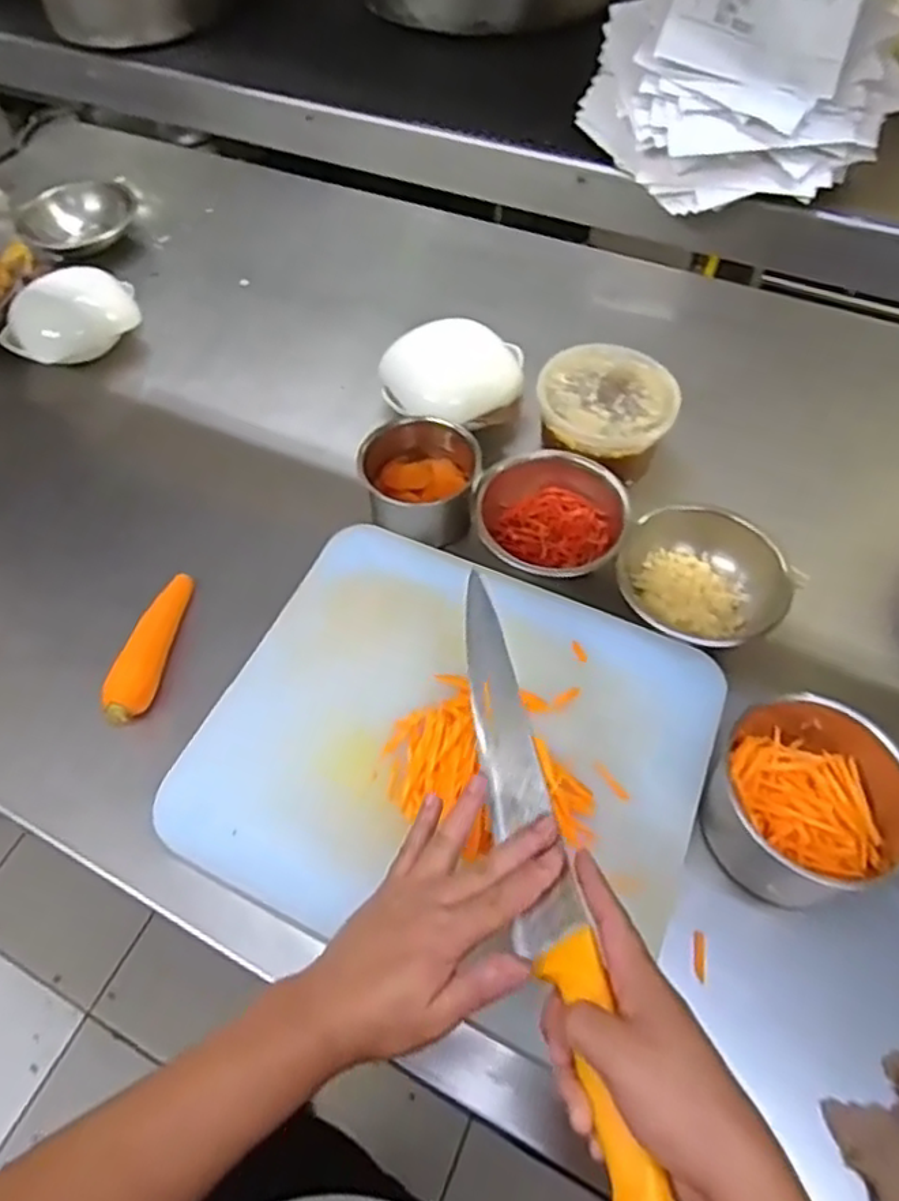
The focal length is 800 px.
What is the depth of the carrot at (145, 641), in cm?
74.9
